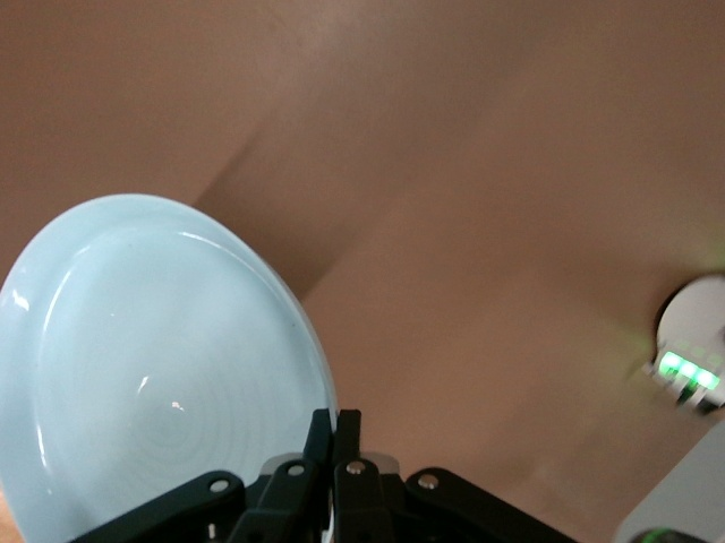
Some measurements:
<question>Please compare point (489, 35) and the plate near (147, 373) and say which is nearer to the camera.
A: point (489, 35) B: the plate near (147, 373)</question>
<answer>B</answer>
<question>In the actual world, point (572, 274) is how far from the plate near (147, 373)?
A: 23 cm B: 57 cm C: 14 cm D: 36 cm</question>
<answer>B</answer>
<question>What is the true 3D distance from point (527, 257) to point (489, 35)?
A: 28 cm B: 51 cm</question>
<answer>A</answer>
